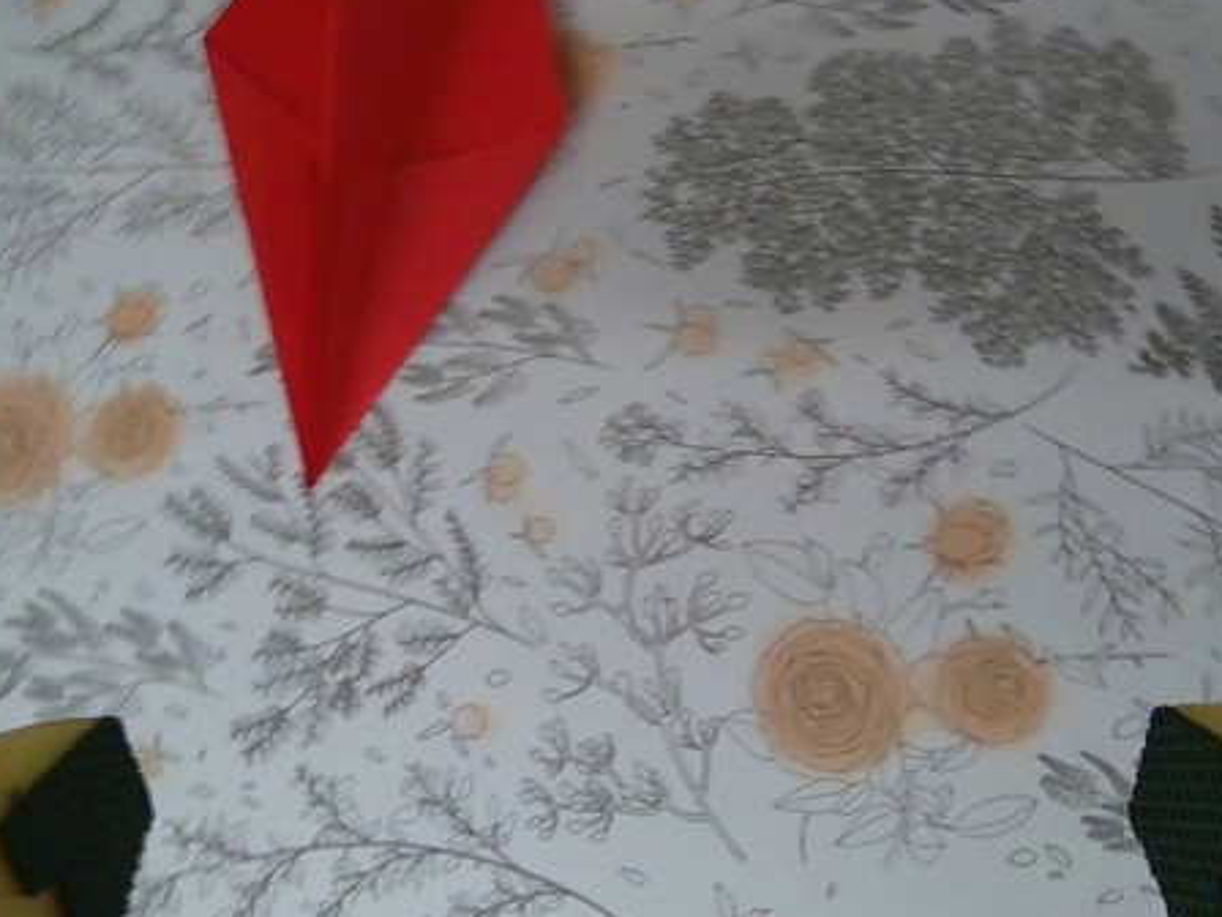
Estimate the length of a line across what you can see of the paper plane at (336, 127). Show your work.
Real size: about 10.2 cm
Edges: (207, 54), (504, 223)
Size in the image = sqrt((504 - 207)^2 + (223 - 54)^2) = 342 px
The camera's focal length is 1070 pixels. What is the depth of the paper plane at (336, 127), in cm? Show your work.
Depth = focal length * real size / size in the image = 1070 * 10.2 / 342 = 31.9 cm
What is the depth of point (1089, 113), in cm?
30.9
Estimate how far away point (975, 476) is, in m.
0.288
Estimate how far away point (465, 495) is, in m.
0.307
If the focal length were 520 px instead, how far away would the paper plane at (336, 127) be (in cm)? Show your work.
Depth = focal length * real size / size in the image = 520 * 10.2 / 342 = 15.5 cm
